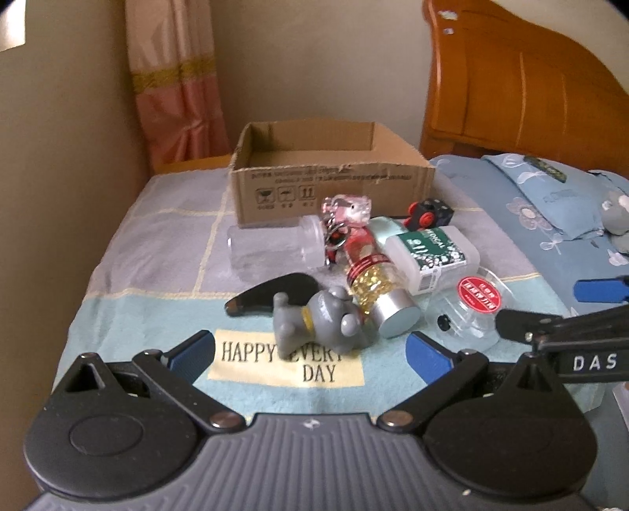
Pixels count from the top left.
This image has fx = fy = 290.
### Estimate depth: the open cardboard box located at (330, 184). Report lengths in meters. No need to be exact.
Roughly 0.33 m from the viewpoint.

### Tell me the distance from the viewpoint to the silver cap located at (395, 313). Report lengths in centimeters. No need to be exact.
Roughly 22 cm from the viewpoint.

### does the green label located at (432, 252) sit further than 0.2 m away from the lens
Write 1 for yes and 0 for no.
1

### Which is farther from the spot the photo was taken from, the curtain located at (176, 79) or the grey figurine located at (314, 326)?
The curtain lies farther out.

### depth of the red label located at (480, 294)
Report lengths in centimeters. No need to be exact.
About 22 cm from the camera.

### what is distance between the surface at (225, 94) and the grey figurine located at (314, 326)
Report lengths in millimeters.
The distance is about 992 mm.

